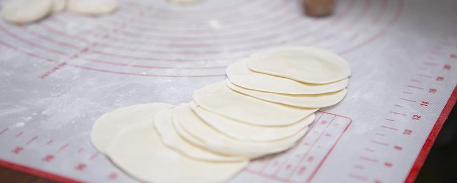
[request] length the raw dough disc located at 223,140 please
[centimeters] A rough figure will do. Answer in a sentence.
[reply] It's 8 cm long.
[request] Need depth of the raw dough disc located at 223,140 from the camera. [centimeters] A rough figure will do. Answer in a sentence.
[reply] It's roughly 45 cm from the lens.
